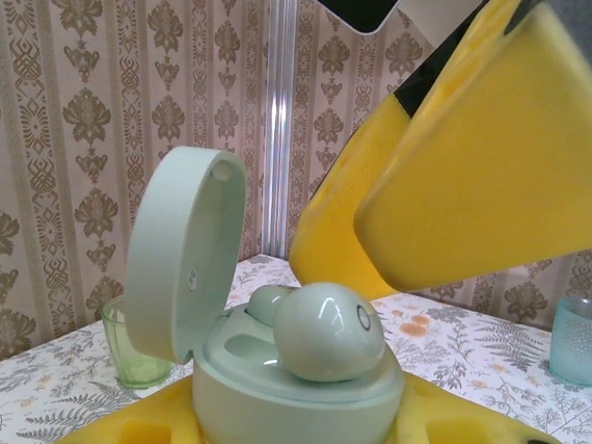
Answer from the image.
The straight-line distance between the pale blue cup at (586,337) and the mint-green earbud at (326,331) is 56 cm.
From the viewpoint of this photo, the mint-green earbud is 6 cm away.
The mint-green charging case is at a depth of 7 cm.
